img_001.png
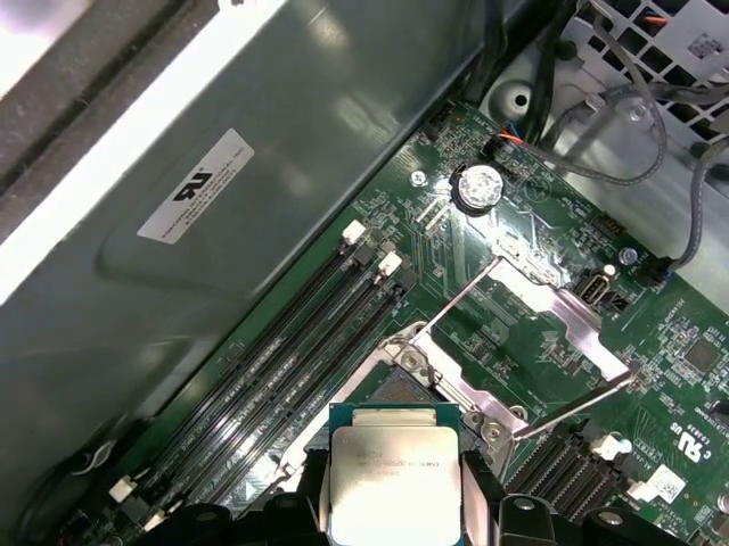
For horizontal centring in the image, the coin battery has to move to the left.
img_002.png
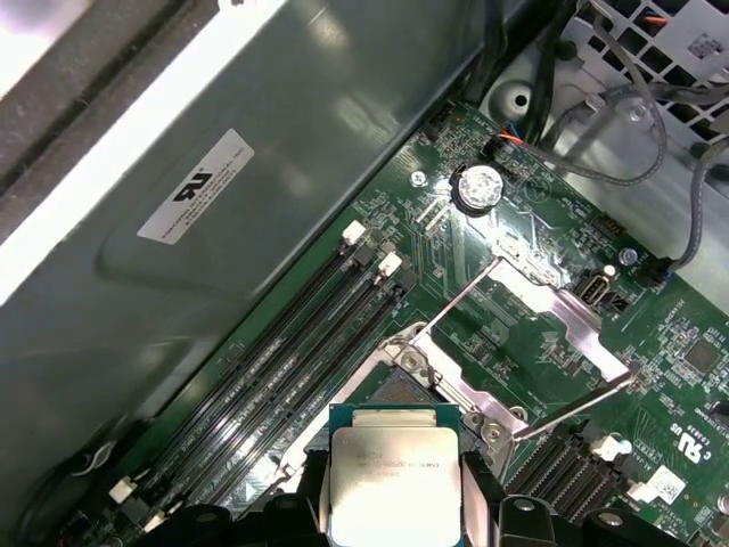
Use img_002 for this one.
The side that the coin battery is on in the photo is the right.
